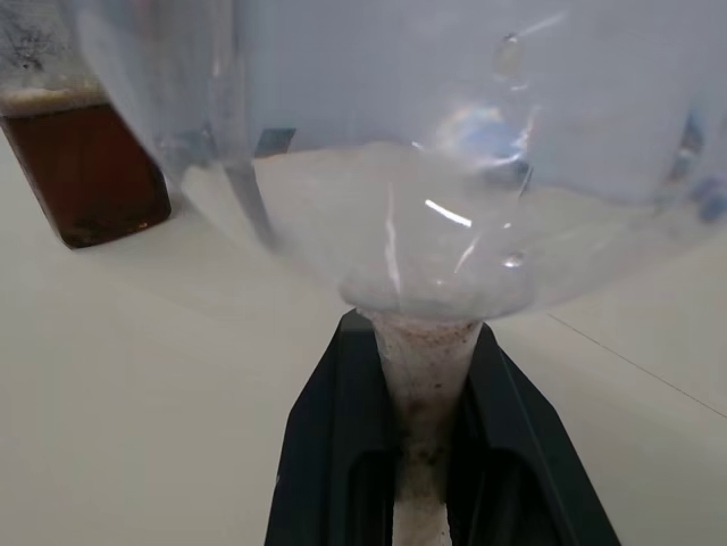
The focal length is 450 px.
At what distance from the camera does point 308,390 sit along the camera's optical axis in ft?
0.218

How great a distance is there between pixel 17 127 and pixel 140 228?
6.3 centimetres

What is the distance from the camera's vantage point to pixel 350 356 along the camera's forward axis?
0.070 meters

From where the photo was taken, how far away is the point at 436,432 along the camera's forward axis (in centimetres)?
6.7

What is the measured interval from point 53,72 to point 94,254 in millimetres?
80

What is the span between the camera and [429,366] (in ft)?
0.206

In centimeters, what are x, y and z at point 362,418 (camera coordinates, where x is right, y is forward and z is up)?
(0.2, 6.1, -1.9)

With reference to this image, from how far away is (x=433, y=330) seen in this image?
0.060 metres

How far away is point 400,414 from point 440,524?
0.020 m

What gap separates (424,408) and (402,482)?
0.50 inches

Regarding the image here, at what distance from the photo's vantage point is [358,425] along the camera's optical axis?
6.0 centimetres

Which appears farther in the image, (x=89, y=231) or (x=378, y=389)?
(x=89, y=231)

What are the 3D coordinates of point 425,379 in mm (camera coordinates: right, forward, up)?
(10, 64, -15)

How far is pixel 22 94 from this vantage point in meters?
0.173

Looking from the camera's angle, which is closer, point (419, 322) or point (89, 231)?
point (419, 322)

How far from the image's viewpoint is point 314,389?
0.218ft

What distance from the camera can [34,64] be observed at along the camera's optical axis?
17.3cm

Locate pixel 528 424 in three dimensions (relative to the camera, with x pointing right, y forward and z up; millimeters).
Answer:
(24, 61, -20)
